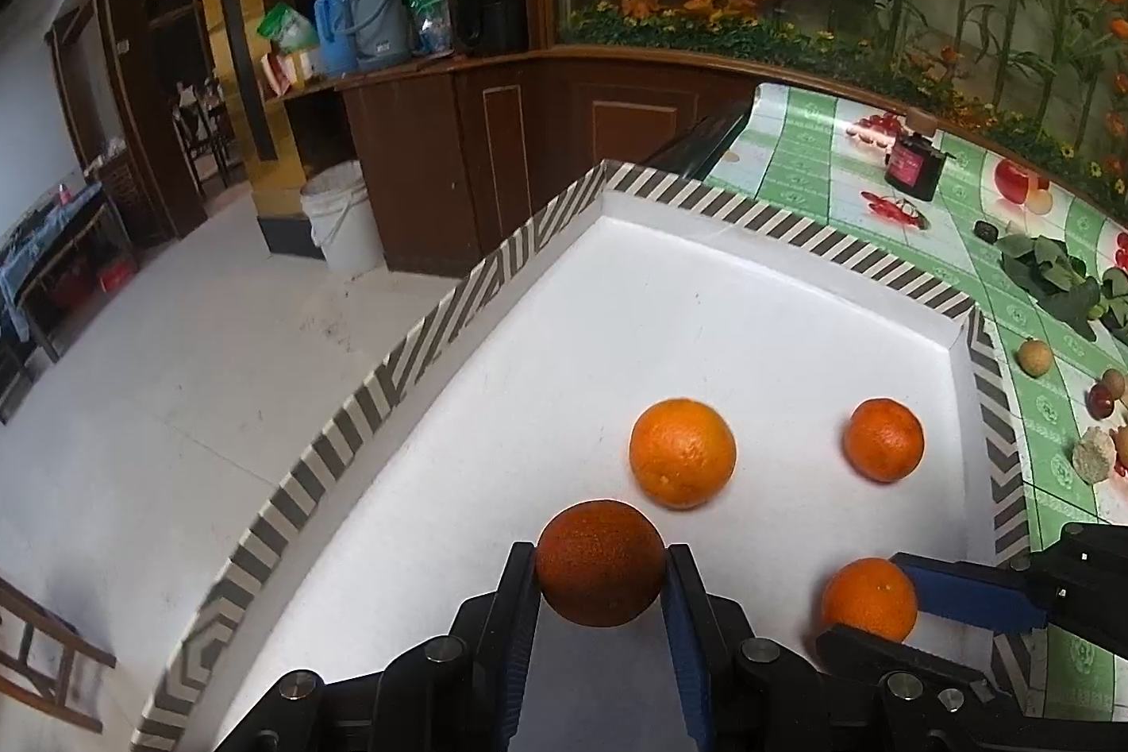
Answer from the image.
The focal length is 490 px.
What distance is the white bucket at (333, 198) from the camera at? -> Around 134.9 centimetres.
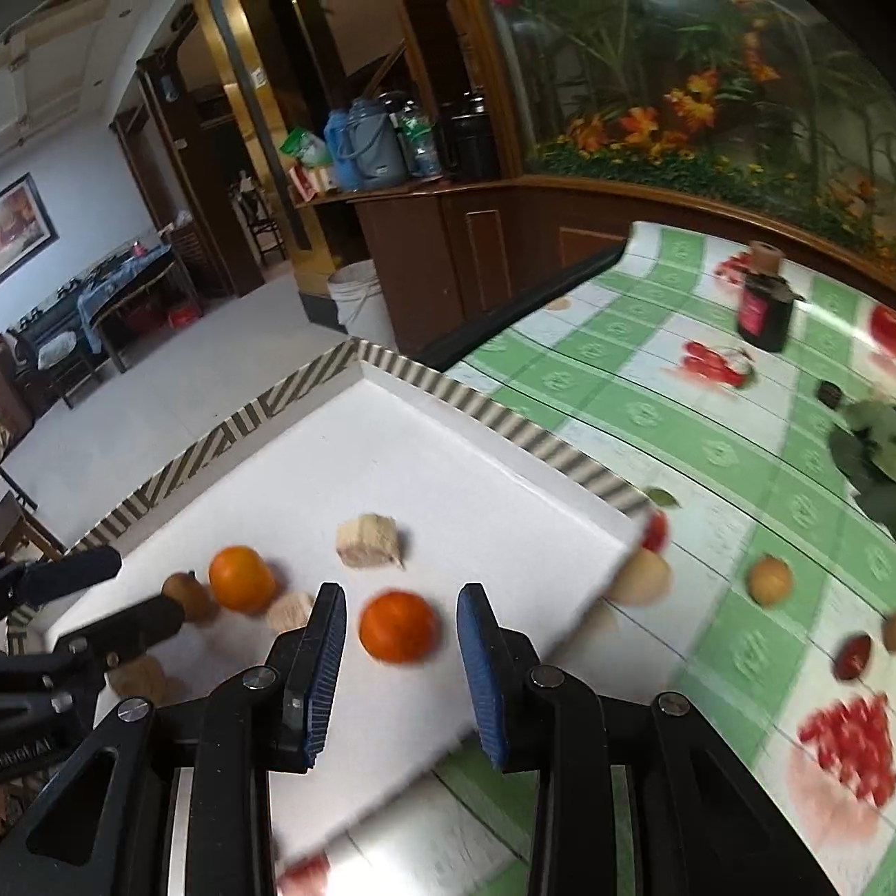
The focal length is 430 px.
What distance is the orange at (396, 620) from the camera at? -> Around 16.4 centimetres.
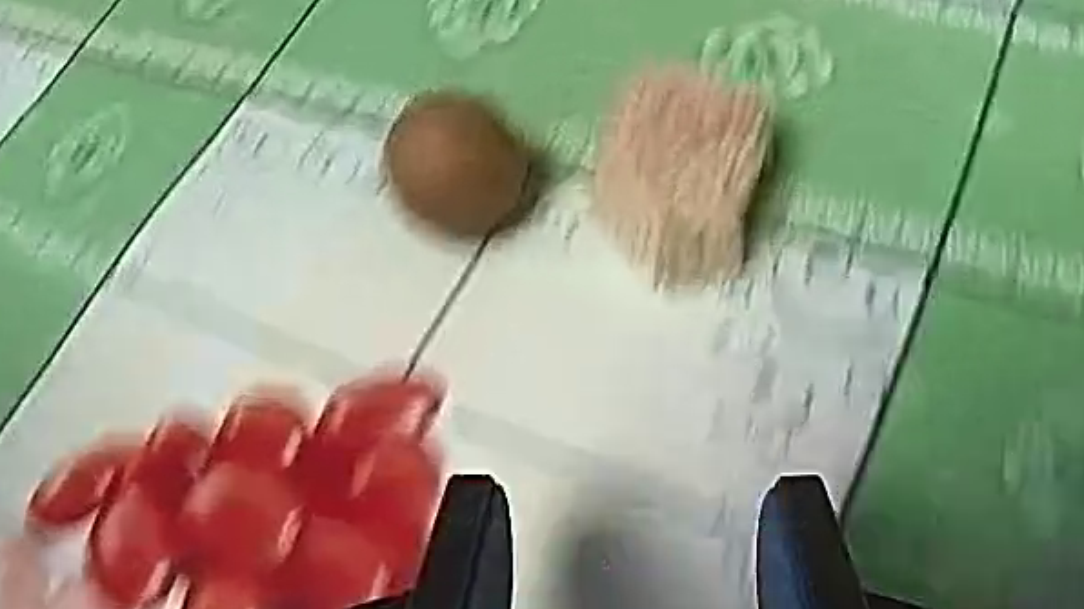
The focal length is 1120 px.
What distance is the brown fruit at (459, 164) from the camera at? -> Around 17.0 centimetres.
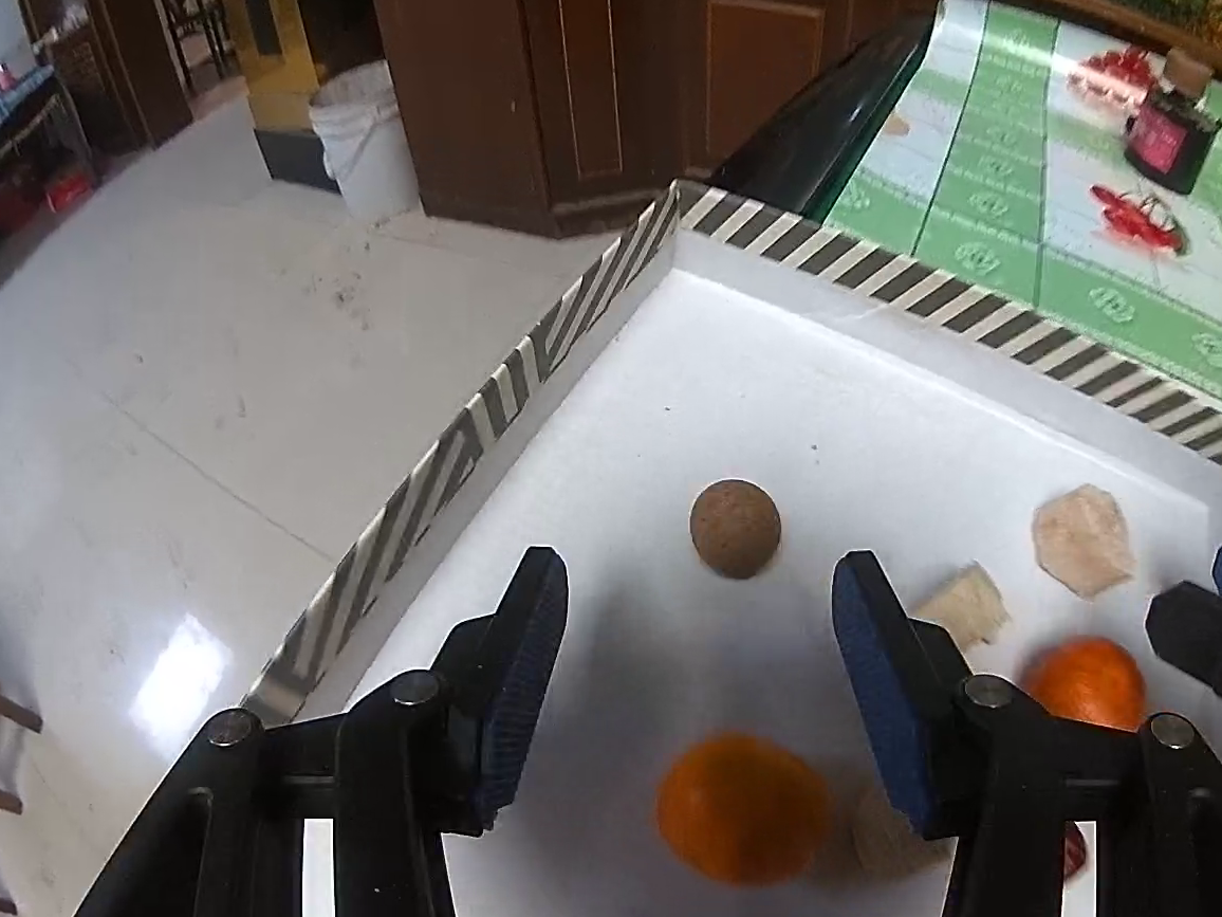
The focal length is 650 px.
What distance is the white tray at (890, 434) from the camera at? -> Around 19.4 centimetres.
